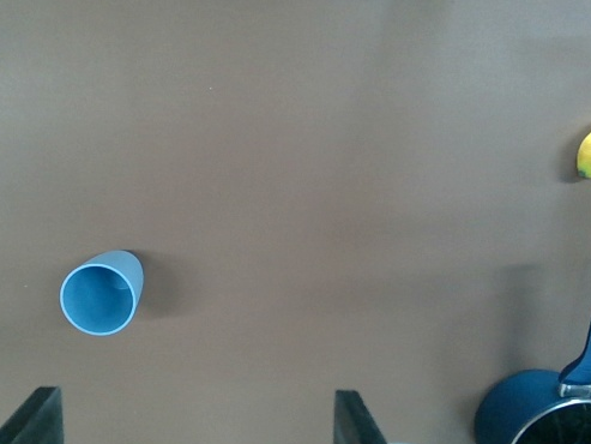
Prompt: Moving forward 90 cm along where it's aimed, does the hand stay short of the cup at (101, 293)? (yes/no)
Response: No

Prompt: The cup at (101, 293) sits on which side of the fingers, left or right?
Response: Left, I think.

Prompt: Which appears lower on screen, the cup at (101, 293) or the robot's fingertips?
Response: In the camera image, the robot's fingertips appear lower than the cup at (101, 293).

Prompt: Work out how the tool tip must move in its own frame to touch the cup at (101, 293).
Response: Go 14.2 cm left, 5.7 cm down and 38.3 cm forward.

